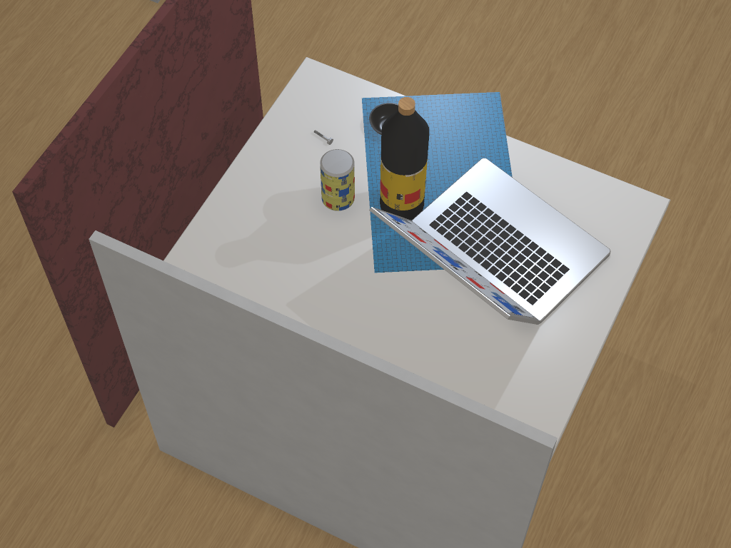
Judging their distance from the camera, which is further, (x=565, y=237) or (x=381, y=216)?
(x=565, y=237)

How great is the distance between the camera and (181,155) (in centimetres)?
263.9

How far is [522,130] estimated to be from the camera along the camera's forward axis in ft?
11.02

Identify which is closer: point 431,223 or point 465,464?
point 465,464

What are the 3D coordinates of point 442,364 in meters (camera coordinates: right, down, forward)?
(0.142, 0.166, 2.305)

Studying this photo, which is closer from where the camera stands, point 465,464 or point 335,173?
point 465,464

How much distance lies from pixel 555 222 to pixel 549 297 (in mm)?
171

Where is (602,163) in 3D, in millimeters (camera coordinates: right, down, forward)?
(623, -290, 3301)

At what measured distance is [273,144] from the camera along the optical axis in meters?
2.57

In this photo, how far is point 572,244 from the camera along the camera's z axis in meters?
2.43

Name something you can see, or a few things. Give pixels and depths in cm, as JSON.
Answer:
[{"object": "bottle", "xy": [404, 161], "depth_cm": 230.2}]

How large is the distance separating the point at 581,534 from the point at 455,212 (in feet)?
2.67

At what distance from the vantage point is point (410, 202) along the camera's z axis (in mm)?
2417

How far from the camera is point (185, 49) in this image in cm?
245.8

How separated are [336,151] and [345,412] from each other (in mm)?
526

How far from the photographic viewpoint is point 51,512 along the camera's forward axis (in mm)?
2789

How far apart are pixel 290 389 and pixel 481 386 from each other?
1.147ft

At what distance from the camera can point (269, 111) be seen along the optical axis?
2.62 meters
